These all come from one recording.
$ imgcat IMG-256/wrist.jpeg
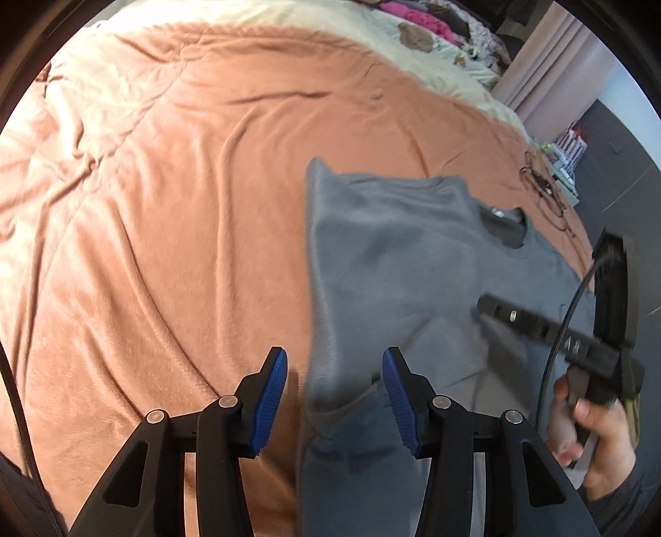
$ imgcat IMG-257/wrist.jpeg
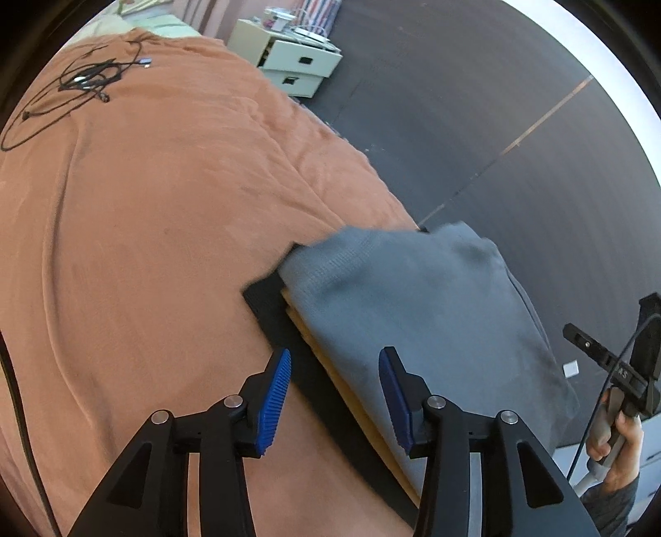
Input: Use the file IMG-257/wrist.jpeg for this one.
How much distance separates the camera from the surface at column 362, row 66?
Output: About 873 mm.
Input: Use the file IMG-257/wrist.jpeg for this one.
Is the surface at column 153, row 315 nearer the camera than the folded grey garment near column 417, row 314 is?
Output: Yes
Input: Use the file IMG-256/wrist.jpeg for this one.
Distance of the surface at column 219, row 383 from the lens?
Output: Around 137 mm.
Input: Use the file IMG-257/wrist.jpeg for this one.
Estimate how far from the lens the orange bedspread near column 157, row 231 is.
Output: 160 mm from the camera.
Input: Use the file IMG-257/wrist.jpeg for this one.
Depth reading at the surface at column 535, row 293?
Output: Its depth is about 844 mm.
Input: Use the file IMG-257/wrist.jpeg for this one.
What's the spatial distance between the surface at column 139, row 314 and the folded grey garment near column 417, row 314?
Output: It comes to 192 mm.
